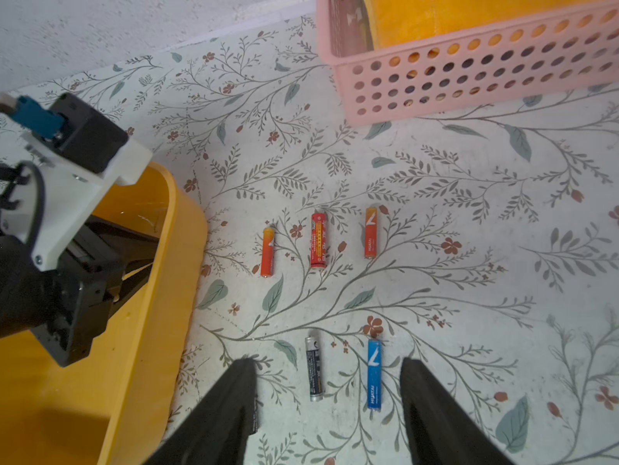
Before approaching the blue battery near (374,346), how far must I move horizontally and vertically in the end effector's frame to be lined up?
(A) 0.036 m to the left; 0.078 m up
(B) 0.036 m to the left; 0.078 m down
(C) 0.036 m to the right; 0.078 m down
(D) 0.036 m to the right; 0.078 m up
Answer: C
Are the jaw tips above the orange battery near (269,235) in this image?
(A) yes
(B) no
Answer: B
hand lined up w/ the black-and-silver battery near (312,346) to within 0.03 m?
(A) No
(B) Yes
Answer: A
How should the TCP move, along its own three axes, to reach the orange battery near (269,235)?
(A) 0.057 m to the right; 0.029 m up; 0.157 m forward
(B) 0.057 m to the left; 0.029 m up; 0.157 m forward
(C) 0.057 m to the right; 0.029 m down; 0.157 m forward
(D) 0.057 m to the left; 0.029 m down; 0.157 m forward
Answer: D
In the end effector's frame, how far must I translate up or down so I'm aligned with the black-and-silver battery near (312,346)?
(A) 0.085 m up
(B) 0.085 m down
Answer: B
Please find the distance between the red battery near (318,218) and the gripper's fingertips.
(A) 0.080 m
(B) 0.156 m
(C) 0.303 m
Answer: B
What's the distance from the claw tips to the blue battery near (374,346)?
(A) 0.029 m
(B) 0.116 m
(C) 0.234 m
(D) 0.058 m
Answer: B
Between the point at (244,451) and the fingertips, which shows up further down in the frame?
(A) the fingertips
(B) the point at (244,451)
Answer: B
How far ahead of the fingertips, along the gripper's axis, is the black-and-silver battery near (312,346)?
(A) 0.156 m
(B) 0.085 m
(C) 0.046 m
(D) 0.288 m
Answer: B
